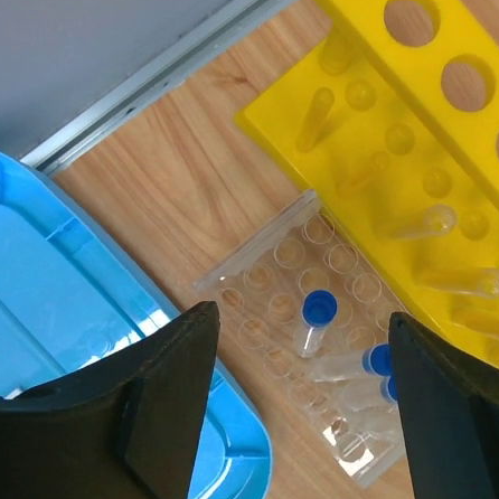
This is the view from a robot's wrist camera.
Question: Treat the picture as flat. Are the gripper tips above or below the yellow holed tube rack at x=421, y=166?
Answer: In the picture, the gripper tips are below the yellow holed tube rack at x=421, y=166.

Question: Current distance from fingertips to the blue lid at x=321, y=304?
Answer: Distance is 1.7 centimetres.

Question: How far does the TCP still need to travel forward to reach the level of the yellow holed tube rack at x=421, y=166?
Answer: 11.6 centimetres or so.

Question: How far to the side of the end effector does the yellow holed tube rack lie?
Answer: Should be 6.2 centimetres to the right.

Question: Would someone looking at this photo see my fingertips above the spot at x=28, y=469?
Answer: Yes.

